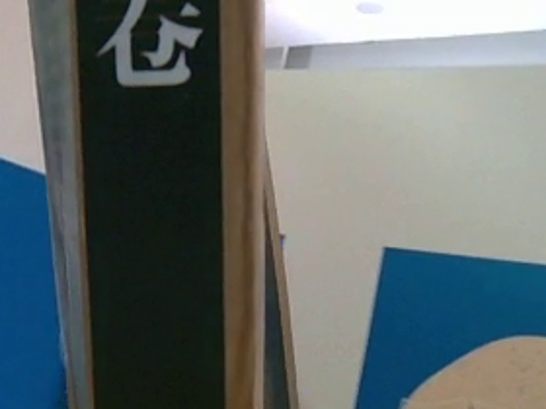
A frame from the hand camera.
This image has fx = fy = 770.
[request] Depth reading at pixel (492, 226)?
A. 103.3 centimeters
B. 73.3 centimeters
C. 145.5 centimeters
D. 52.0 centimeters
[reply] B
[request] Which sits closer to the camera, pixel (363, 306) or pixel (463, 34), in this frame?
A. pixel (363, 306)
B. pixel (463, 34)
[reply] A
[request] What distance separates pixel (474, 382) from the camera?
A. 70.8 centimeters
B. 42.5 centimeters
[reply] A
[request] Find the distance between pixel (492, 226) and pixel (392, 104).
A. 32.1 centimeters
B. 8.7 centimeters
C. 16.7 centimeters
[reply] C
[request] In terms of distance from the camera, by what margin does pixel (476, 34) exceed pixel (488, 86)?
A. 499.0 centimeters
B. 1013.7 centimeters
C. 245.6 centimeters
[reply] C
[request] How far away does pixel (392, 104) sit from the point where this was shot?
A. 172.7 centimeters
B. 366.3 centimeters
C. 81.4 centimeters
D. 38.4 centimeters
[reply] C
